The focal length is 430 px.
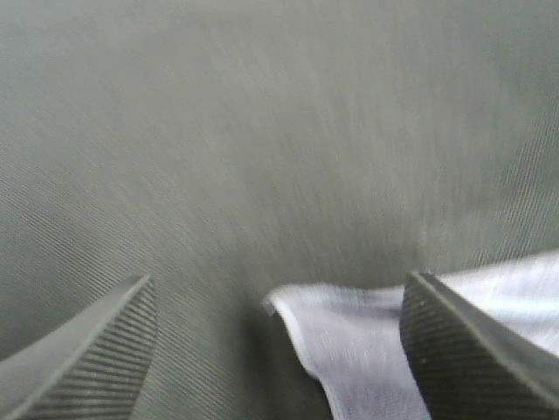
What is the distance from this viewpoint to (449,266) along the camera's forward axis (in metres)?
0.24

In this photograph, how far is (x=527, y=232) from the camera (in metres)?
0.25

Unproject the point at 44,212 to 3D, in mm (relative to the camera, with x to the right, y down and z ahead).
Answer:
(-162, 15, 301)

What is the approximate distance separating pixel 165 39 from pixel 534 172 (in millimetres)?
322

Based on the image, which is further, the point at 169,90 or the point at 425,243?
the point at 169,90

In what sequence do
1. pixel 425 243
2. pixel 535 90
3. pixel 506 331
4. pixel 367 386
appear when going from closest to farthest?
pixel 506 331 → pixel 367 386 → pixel 425 243 → pixel 535 90

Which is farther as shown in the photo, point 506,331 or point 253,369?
point 253,369

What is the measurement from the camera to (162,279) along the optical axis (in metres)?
0.26

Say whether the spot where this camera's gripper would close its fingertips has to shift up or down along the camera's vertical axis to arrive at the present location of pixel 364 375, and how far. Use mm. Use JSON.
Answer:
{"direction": "down", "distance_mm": 61}

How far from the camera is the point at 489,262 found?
24.3 centimetres

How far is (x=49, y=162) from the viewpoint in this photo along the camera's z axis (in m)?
0.33

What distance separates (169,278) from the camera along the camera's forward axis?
0.26 metres

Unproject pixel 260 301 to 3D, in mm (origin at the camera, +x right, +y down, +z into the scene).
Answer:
(-10, 63, 246)

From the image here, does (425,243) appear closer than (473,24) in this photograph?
Yes

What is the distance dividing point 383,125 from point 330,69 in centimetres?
7.4

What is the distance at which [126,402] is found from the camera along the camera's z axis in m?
0.10

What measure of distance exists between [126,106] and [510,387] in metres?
0.34

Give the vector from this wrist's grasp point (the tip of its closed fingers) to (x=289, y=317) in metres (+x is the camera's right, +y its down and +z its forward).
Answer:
(0.006, 0.036, 0.111)

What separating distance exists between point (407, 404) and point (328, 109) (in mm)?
203

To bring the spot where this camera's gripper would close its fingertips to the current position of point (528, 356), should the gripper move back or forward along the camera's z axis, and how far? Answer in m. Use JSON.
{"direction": "back", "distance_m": 0.043}

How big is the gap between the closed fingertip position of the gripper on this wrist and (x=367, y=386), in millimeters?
122

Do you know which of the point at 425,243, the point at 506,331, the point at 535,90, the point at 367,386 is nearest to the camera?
the point at 506,331

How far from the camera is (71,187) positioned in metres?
0.31

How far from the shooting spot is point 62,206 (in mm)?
302

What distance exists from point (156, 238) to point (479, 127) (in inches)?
9.05

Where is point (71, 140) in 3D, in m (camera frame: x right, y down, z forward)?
(-0.162, -0.039, 0.340)

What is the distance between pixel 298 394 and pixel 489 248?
13.4 centimetres
